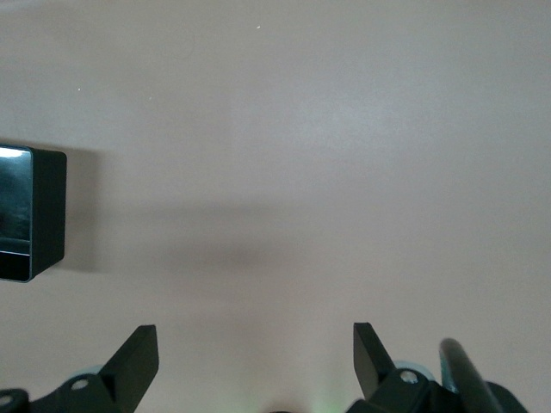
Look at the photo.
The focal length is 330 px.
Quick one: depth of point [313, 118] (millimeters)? 630 millimeters
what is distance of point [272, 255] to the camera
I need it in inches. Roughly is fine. 27 inches
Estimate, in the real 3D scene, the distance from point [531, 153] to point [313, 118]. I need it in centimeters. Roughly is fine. 42 centimeters
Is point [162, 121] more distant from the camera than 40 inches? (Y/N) N
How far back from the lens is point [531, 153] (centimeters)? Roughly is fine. 62 centimeters
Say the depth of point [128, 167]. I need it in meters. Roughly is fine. 0.66 meters
